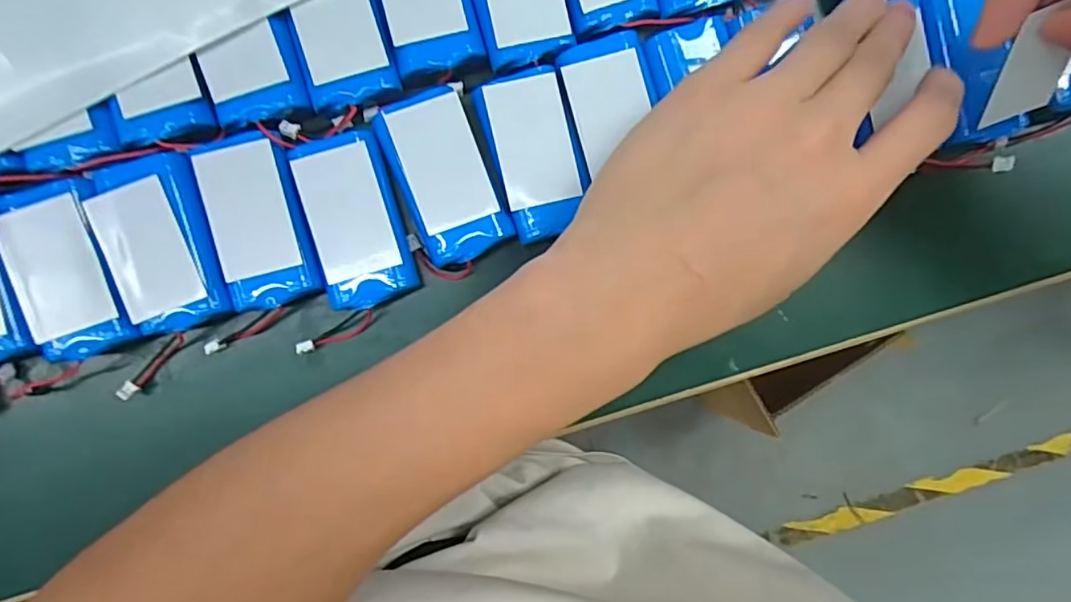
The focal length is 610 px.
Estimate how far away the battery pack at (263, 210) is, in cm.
24.0
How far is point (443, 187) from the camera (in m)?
0.240
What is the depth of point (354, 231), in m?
0.240
